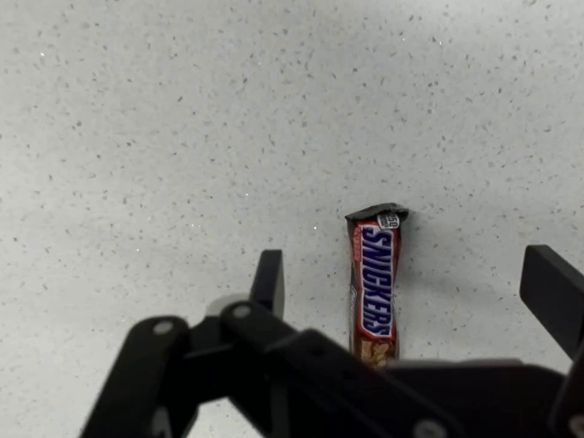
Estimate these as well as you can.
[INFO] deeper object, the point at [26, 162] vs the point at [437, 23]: The point at [26, 162]
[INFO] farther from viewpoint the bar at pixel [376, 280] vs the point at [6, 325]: The point at [6, 325]
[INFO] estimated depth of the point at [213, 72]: 25 centimetres
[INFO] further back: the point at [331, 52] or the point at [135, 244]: The point at [135, 244]
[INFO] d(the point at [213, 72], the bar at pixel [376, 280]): 15 centimetres
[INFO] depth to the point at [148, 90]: 26 centimetres
